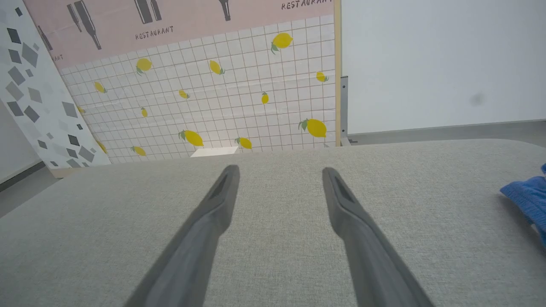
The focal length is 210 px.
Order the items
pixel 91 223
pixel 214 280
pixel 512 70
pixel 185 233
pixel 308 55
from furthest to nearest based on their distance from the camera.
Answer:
pixel 512 70, pixel 308 55, pixel 91 223, pixel 214 280, pixel 185 233

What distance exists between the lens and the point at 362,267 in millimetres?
63

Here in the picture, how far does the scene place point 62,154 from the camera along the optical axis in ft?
3.94

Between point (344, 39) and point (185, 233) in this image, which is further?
point (344, 39)

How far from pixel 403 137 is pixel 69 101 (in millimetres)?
1665

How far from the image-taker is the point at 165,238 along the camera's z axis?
26.2 centimetres

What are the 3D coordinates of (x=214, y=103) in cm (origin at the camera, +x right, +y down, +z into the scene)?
(-26.0, -21.2, 91.4)

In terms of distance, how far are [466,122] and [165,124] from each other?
1423 millimetres

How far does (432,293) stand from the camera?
16.6cm

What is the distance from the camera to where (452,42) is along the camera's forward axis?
2.733ft

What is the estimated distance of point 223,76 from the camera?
2.798ft

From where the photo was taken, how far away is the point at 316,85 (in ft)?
2.68

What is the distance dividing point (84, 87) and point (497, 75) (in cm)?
184.6

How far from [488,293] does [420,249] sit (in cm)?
5.5

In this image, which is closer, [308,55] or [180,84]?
[308,55]

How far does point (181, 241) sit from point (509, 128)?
1.45m

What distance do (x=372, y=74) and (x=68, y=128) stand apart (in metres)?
1.57

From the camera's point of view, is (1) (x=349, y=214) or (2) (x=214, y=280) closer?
(1) (x=349, y=214)

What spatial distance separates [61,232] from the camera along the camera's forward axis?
30.3cm

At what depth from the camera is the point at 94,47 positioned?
86.0cm

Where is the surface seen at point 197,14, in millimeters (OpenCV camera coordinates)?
(-281, -502, 755)

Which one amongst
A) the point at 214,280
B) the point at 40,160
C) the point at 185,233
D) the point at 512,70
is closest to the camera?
the point at 185,233

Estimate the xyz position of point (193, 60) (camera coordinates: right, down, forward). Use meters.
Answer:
(-0.321, -0.367, 0.836)
